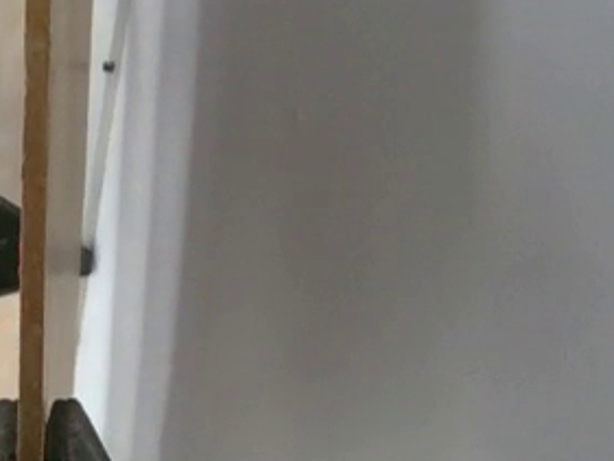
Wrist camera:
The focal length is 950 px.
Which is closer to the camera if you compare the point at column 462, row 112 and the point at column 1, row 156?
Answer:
Comparing the point at column 462, row 112 with the point at column 1, row 156, the nearer to the camera is the point at column 462, row 112.
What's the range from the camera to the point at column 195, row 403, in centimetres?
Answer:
From the viewpoint of this photo, the point at column 195, row 403 is 42.2 cm away.
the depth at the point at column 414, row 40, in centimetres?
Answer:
The point at column 414, row 40 lies at roughly 37.0 cm from the camera.
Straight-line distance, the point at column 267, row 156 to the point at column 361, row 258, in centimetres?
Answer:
Measured point to point, the point at column 267, row 156 and the point at column 361, row 258 are 6.0 cm apart.
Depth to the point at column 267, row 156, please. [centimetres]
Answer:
The z-distance from the camera to the point at column 267, row 156 is 40.3 cm.
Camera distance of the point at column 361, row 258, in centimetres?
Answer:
The point at column 361, row 258 lies at roughly 38.0 cm from the camera.
